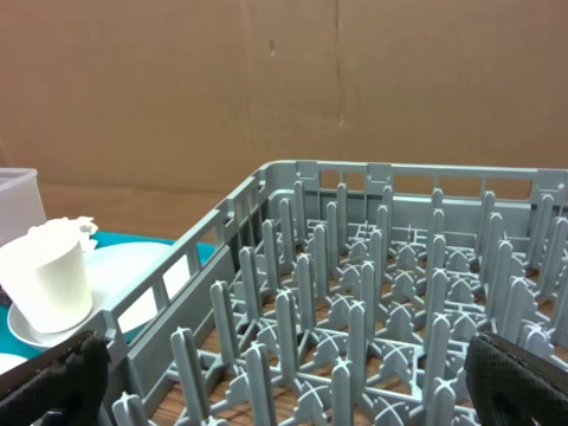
[request] To keep the white cup at (36, 265) in view, which half of the photo should you cover, the right or left?
[reply] Right
[request] If the white cup at (36, 265) were pushed a little toward the left edge of the frame, would it get farther from the centre?
[reply] Yes
